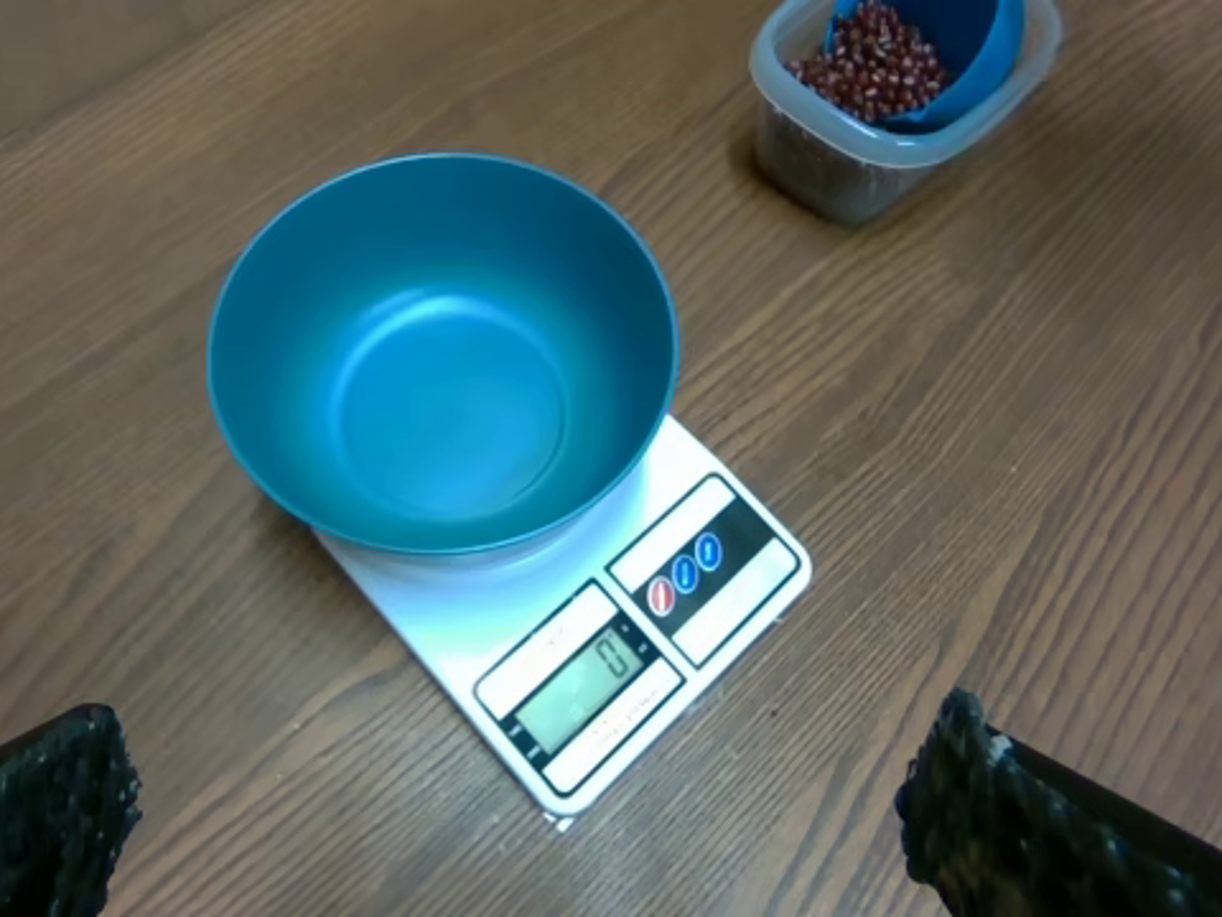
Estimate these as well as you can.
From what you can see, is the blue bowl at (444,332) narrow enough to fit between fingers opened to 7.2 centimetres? No.
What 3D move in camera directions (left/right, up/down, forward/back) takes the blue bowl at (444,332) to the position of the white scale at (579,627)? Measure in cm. Right: 5.8 centimetres, down: 12.4 centimetres, back: 3.6 centimetres.
